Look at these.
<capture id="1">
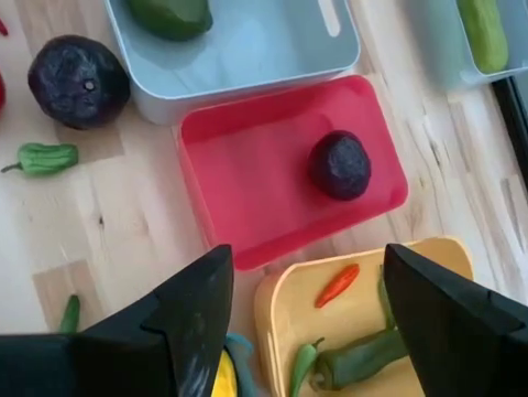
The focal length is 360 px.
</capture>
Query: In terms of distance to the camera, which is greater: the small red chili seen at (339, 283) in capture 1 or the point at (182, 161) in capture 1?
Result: The small red chili seen at (339, 283) in capture 1
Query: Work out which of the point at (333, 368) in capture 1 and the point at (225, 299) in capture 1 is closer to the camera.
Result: The point at (225, 299) in capture 1
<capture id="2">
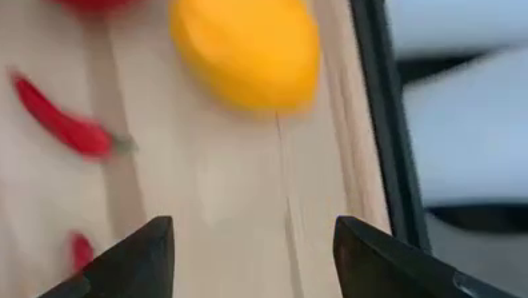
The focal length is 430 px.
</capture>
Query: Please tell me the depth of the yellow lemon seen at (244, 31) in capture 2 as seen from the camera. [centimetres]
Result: About 17.1 centimetres
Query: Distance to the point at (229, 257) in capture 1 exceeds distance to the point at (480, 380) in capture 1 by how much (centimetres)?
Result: About 3.5 centimetres
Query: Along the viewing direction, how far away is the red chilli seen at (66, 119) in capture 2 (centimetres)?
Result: About 18.3 centimetres
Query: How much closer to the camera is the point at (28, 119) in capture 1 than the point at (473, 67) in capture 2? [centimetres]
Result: 21.7 centimetres
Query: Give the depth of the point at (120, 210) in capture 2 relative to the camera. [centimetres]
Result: About 19.5 centimetres
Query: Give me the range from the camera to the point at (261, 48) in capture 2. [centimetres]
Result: About 17.3 centimetres
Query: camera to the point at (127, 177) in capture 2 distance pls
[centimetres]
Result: About 19.7 centimetres
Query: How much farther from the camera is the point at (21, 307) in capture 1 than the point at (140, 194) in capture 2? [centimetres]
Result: 6.9 centimetres
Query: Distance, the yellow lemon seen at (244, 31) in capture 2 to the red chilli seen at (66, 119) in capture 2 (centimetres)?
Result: About 8.7 centimetres
